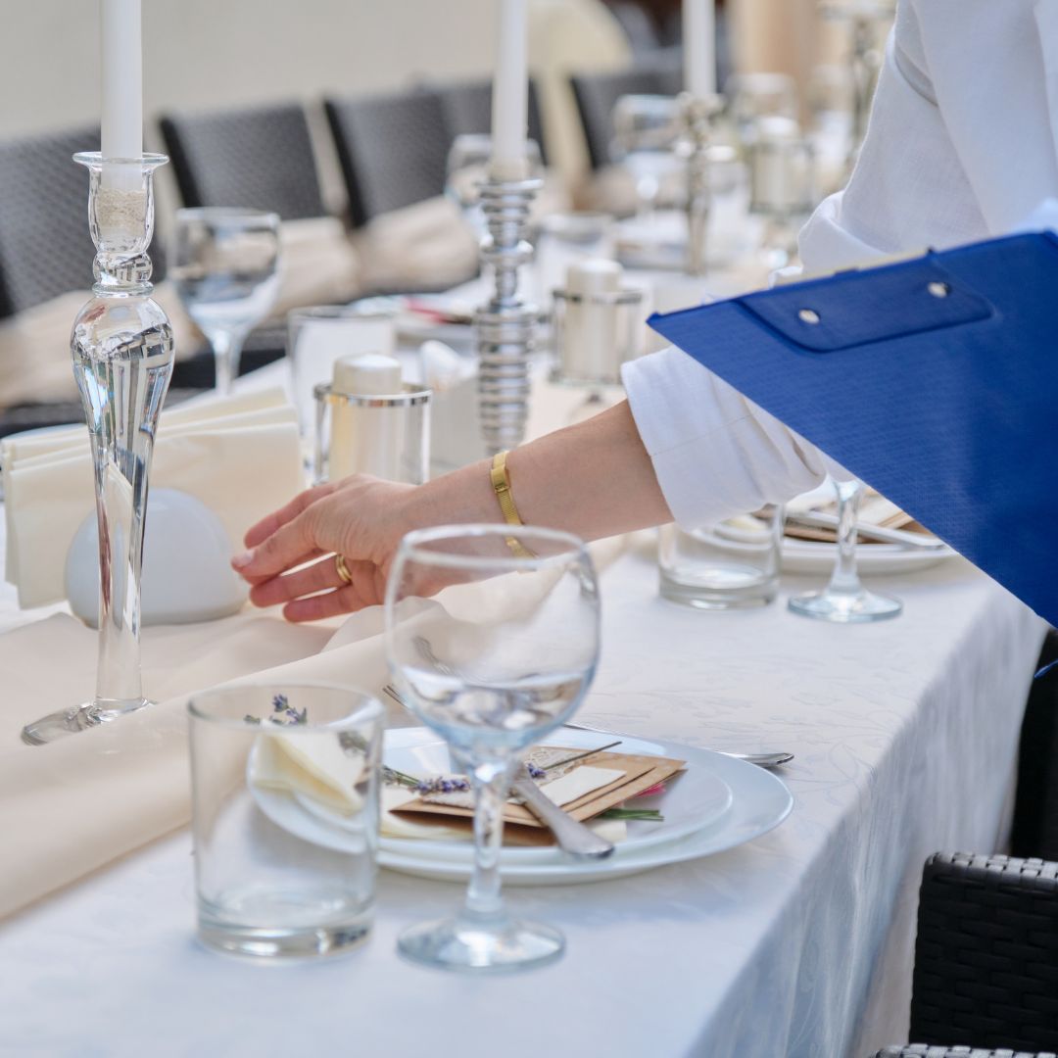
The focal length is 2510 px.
the surface at <791, 861> depth (from camera) (centimetres): 107.7
the surface at <710, 834> → the glass candlestick @ <120, 419> length (centimetres): 34.2
the silver knife @ <867, 530> observed depth (centimetres): 155.9
depth reading for the wine glass @ <490, 697> (centimetres): 93.9
farther object (the white dinner plate @ <559, 868> | the glass candlestick @ <120, 419>): glass candlestick
the surface at <1020, 568> observed depth (centimetres): 123.4
the surface at <409, 828> depth value (centimetres): 104.5
